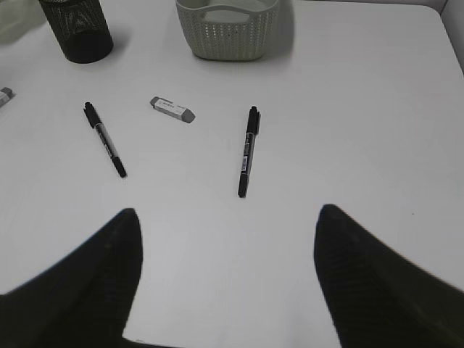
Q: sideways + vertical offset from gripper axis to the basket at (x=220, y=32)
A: 0.6 cm left / 3.1 cm up
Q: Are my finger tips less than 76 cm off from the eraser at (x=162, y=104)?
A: yes
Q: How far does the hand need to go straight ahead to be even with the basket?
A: 42.3 cm
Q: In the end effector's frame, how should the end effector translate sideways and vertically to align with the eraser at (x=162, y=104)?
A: 8.4 cm left / 5.6 cm down
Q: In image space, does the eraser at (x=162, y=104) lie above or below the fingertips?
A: above
